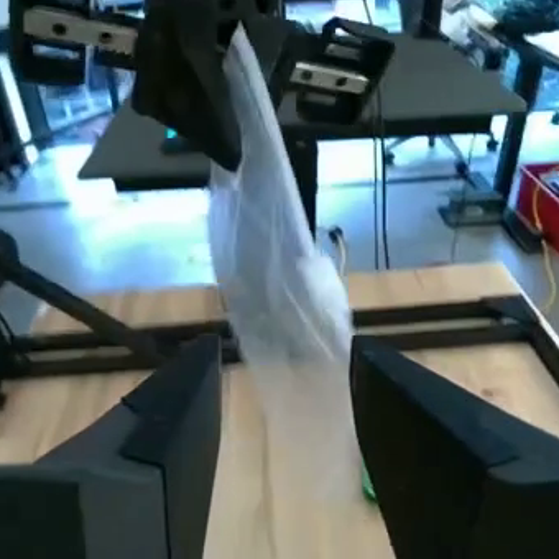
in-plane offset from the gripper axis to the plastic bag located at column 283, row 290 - right: 0.2 inches, down: 0.9 inches
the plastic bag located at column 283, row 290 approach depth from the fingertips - 3.5 inches
